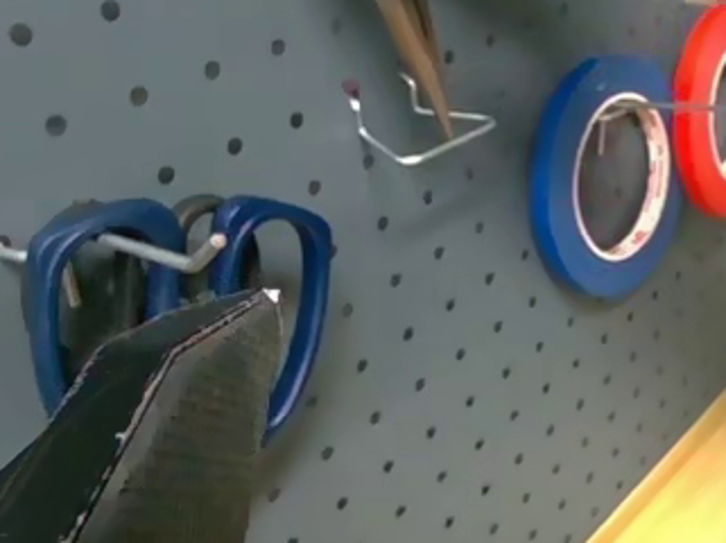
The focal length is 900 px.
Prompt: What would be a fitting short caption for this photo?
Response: Scissors and tape on a pegboard

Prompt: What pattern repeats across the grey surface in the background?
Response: Rows of small round holes

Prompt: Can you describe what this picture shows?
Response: A dark gripper finger reaches in front of blue-handled scissors hanging on a grey pegboard, with rolls of blue and red tape hanging to the right.

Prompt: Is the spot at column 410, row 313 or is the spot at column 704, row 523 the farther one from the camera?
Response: the spot at column 704, row 523

